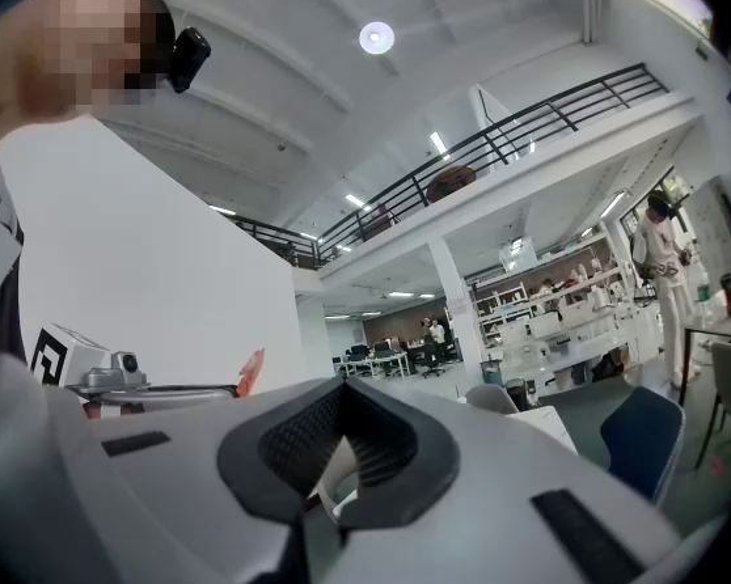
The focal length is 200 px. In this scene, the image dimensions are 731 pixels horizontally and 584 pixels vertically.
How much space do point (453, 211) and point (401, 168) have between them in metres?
3.618

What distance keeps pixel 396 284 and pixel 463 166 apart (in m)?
3.303

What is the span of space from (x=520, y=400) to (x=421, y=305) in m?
4.943

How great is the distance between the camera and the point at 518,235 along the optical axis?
344.7 centimetres

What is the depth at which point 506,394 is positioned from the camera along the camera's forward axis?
0.941 m

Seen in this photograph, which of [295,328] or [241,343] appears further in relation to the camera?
[295,328]

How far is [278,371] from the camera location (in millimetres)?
1199

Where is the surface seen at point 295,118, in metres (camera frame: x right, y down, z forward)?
(-1.462, -3.778, 3.263)

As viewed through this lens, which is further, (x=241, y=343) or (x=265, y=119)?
(x=265, y=119)

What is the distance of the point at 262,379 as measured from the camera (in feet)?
3.486

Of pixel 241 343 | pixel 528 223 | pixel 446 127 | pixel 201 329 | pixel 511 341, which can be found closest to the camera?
pixel 201 329

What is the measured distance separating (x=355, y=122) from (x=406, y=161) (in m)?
1.927

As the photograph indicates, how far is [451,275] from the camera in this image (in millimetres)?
2474

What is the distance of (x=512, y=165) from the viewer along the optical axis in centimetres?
188.4

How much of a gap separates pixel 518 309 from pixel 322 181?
4.776 metres

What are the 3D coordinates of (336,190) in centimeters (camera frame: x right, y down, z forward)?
(-84.6, -301.6, 540.3)

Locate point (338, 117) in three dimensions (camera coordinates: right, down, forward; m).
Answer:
(-0.530, -3.870, 3.457)

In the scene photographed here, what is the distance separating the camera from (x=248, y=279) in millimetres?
1252

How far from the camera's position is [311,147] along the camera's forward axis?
4.101 meters

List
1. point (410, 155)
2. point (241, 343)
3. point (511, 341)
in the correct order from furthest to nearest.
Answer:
1. point (410, 155)
2. point (511, 341)
3. point (241, 343)

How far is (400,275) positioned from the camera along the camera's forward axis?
4.705 m

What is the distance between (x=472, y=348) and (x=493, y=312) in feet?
1.732

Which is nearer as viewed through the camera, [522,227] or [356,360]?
[522,227]
